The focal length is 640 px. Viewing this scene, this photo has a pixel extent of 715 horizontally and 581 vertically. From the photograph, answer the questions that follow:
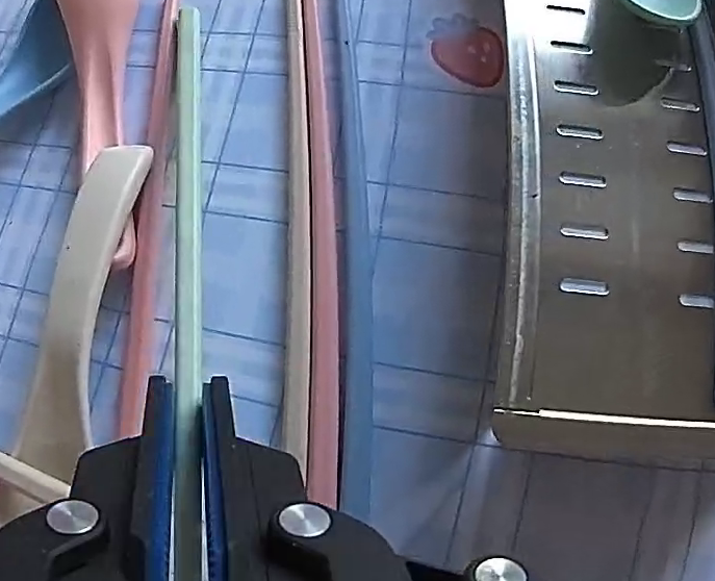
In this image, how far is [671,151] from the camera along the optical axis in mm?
181

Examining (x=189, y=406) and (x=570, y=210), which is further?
(x=570, y=210)

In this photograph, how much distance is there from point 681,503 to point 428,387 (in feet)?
0.264

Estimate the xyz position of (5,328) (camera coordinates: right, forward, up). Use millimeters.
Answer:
(-106, 174, -13)

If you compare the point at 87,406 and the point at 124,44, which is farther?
the point at 124,44

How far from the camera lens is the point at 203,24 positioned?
0.672 ft

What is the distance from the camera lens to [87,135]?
0.182 meters

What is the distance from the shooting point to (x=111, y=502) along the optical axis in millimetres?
84

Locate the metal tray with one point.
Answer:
(530,182)

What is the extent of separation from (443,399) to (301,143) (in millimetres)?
83

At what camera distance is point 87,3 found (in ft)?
0.606

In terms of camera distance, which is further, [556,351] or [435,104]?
[435,104]

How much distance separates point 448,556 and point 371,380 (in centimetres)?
5.0

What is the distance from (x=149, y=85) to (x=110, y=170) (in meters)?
0.046

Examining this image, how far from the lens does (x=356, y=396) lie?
0.161 metres

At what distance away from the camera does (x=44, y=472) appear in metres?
0.150

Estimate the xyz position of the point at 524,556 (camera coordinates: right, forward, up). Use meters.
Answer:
(0.046, 0.151, -0.067)

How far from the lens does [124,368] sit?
16.9 cm
